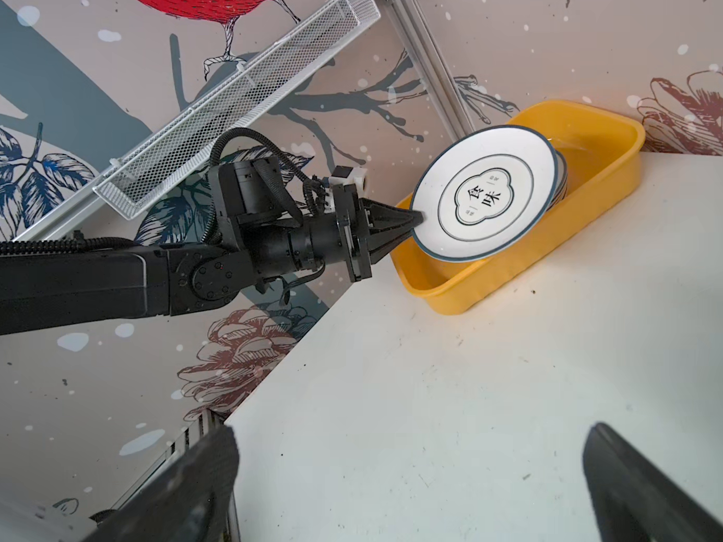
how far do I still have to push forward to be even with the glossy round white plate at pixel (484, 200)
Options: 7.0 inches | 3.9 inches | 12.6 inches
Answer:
12.6 inches
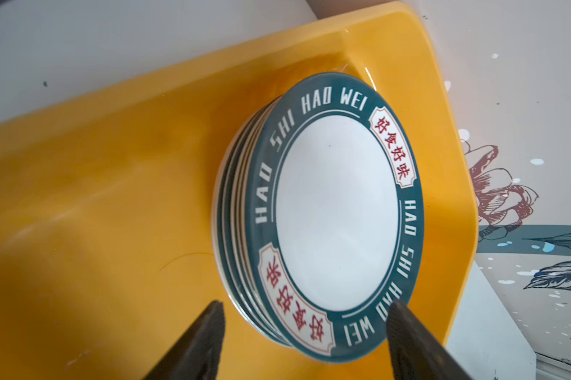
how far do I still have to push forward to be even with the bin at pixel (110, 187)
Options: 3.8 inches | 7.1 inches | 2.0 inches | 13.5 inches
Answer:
2.0 inches
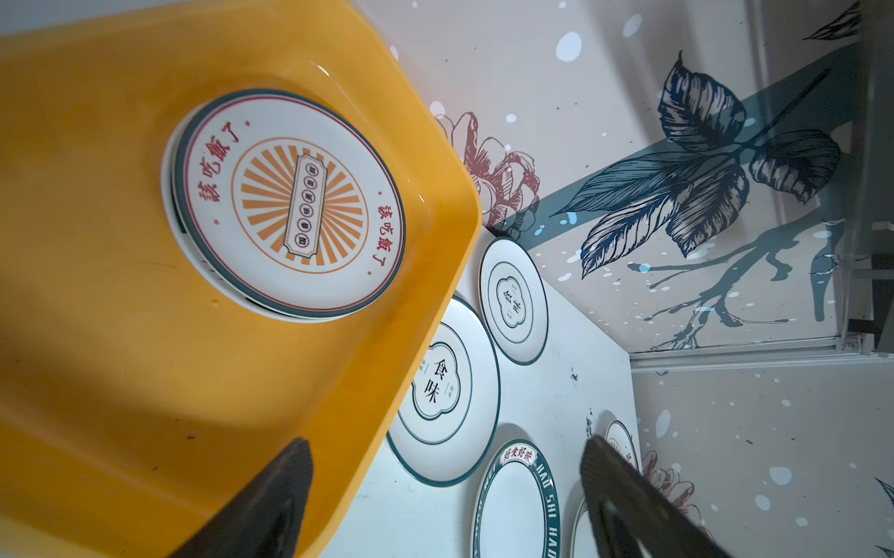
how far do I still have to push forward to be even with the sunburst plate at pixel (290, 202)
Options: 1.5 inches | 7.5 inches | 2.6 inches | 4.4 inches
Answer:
7.5 inches
